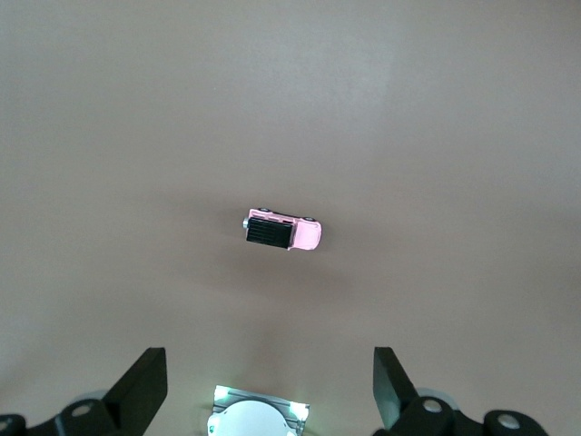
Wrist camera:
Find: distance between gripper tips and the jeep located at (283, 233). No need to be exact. 0.41 meters
